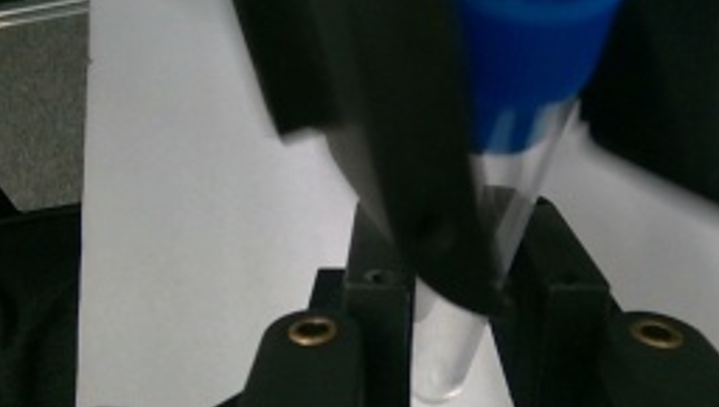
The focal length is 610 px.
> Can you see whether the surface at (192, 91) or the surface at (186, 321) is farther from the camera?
surface at (192, 91)
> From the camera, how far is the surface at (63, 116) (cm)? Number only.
111.7
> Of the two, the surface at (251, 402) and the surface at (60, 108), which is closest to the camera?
surface at (251, 402)
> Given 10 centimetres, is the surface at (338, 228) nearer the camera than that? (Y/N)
N
